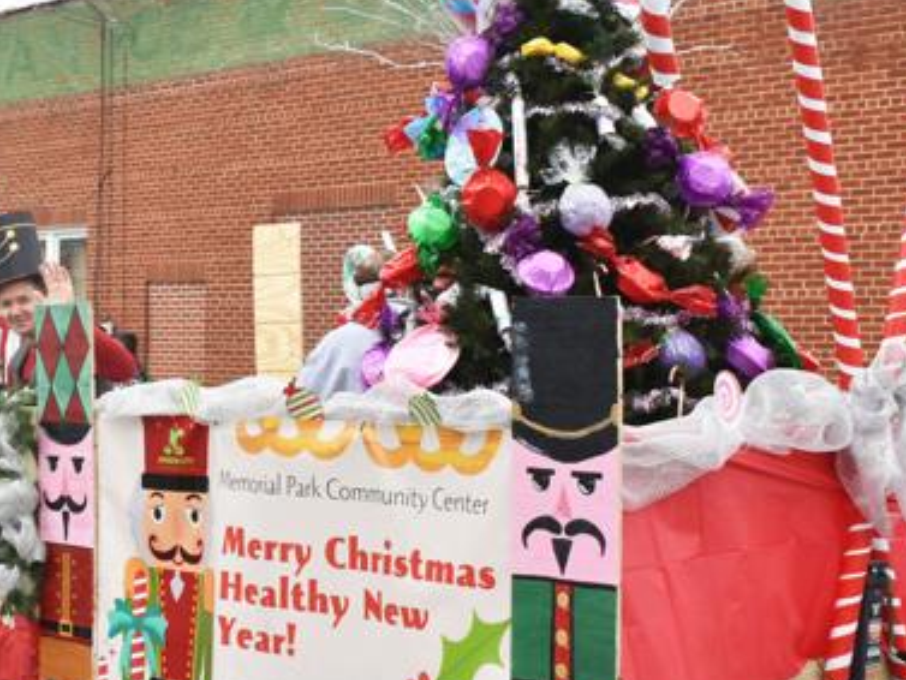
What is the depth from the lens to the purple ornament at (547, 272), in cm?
491.0
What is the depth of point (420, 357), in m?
4.988
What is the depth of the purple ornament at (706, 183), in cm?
518.8
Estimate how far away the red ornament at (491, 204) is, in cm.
497.3
